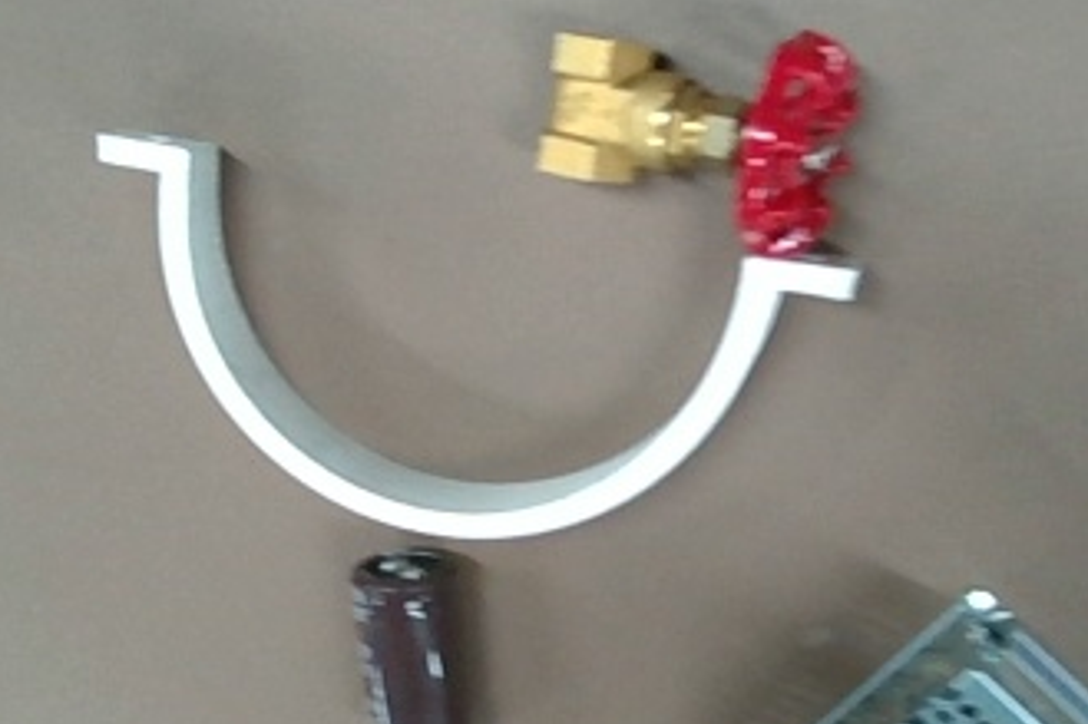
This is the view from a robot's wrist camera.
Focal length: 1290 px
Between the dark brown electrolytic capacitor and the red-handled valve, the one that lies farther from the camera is the dark brown electrolytic capacitor.
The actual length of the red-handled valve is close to 0.050 m.
